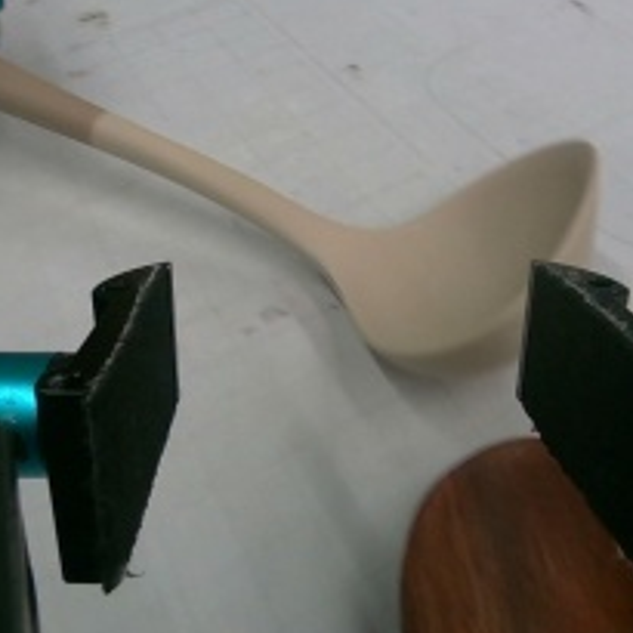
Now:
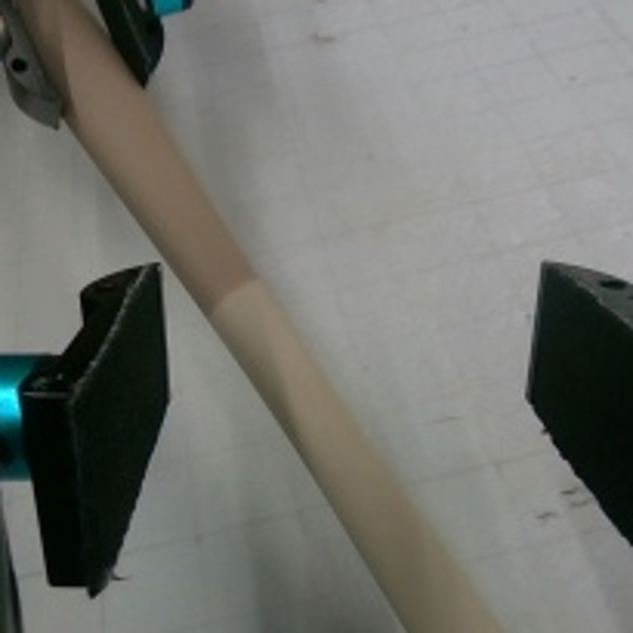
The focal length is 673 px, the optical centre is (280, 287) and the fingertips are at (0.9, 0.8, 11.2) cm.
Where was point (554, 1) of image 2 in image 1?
[247, 25]
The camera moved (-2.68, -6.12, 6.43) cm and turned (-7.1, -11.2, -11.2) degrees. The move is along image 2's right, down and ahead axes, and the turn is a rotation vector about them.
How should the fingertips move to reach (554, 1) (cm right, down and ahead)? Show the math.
Same point in image 1: (247, 25)
Lens distortion: small
Without the rotation = (247, 25) rotated by (7.1, 11.2, 11.2) degrees = (445, -70)
Shift in x = 445 - 554 = -109 px
Pixels from centre = 445 - 280 = 165 px
Depth = (focal length * move right - pixels from centre * move ahead) / shift = (673 * (-2.68) - 165 * 6.43) / (-109) = (-1803.64 - 1060.95) / (-109) = -2864.59 / (-109) = 26.3 cm
Right of the camera = (x - centre x) * depth / focal length = (554 - 280) * 26.3 / 673 = 10.7 cm
Down from the camera = (y - centre y) * depth / focal length = (1 - 287) * 26.3 / 673 = -11.2 cm
From the fingertips = (right, down, depth) - fingertips = (10.7, -11.2, 26.3) - (0.9, 0.8, 11.2) = (9.8, -12.0, 15.1) cm
Would the fingertips close on that exact spot? no
